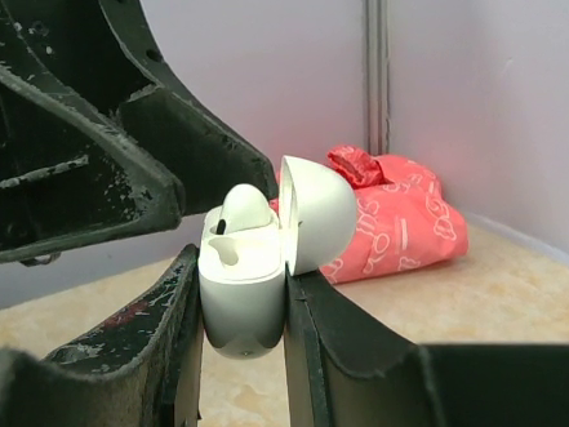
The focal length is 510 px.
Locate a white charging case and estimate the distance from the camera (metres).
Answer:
(241,306), 0.111 metres

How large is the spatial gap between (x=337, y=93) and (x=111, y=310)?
532 millimetres

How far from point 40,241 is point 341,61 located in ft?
2.64

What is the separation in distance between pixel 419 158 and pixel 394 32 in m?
0.23

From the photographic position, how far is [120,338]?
0.268 feet

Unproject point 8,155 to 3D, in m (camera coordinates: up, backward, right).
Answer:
(0.019, -0.159, -0.090)

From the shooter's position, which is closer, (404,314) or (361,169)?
(404,314)

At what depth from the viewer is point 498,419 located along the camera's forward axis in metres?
0.03

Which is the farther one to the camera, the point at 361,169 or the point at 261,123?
the point at 261,123

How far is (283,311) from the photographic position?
0.12 m

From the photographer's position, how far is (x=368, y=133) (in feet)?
3.18

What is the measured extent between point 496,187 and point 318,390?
781mm

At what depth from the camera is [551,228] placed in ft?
2.35

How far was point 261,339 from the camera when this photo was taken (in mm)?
117

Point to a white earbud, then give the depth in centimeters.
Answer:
(248,207), 13.3 centimeters

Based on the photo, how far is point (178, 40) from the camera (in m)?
0.74

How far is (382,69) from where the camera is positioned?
0.91 meters

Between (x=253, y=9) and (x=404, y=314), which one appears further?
(x=253, y=9)

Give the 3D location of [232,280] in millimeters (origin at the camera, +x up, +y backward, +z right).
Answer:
(-14, -110, -11)
